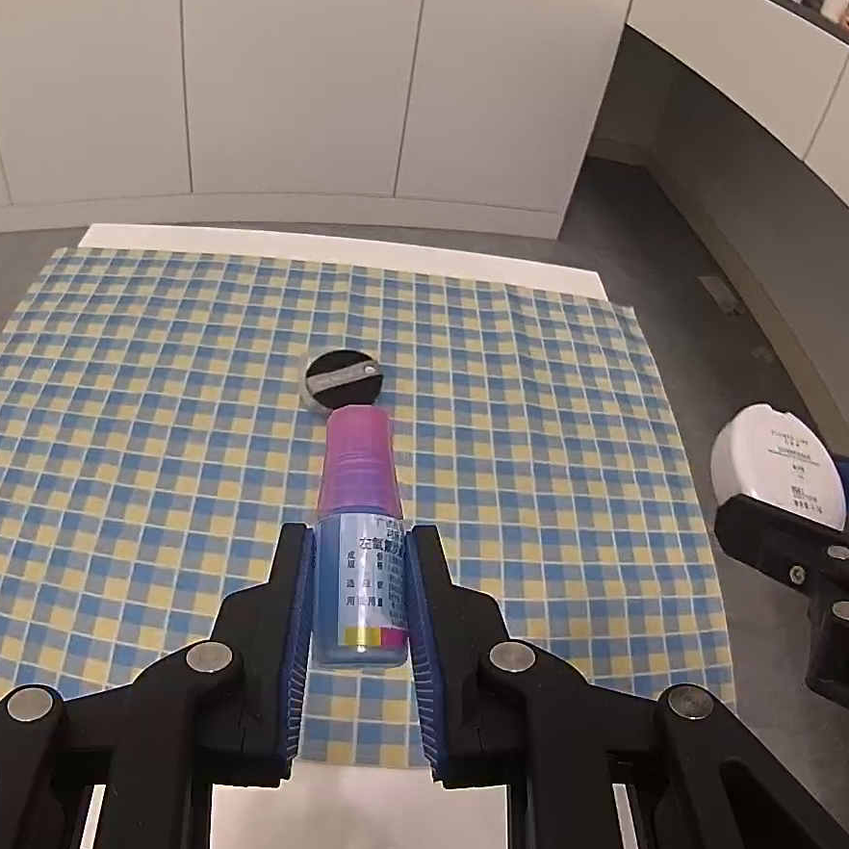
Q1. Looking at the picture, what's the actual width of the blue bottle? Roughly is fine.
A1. It's about 17 mm across.

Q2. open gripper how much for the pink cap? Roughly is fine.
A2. I'd say 15 mm.

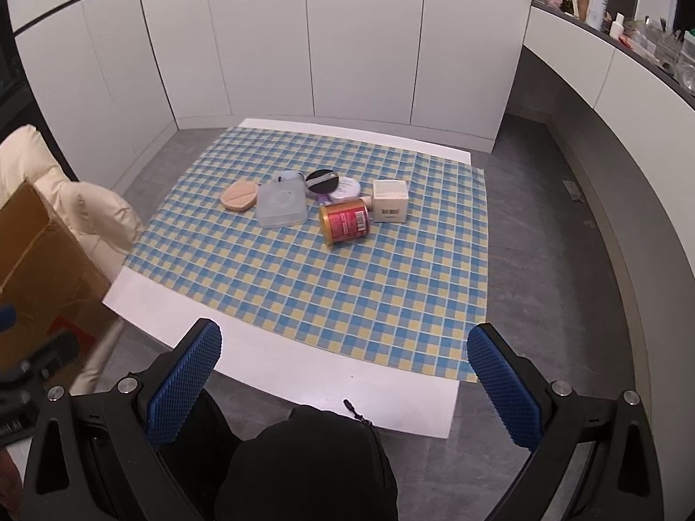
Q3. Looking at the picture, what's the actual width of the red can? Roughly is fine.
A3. It's about 67 mm across.

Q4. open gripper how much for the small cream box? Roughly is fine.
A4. I'd say 51 mm.

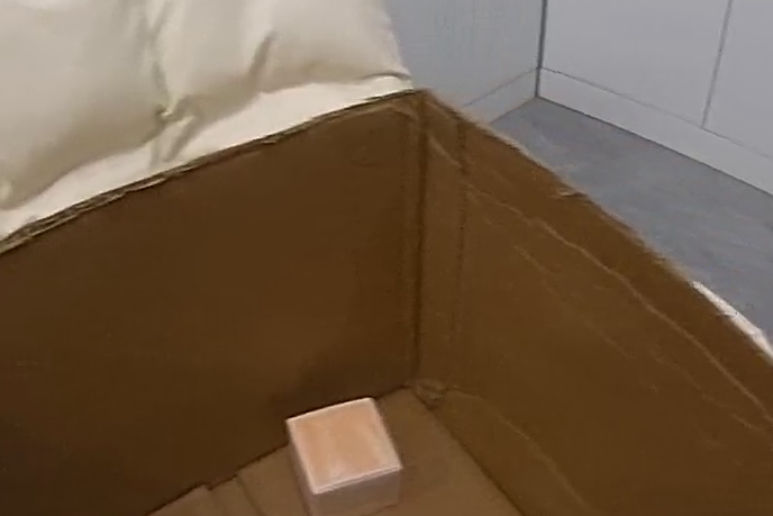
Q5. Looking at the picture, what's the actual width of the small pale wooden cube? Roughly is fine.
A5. It's about 56 mm across.

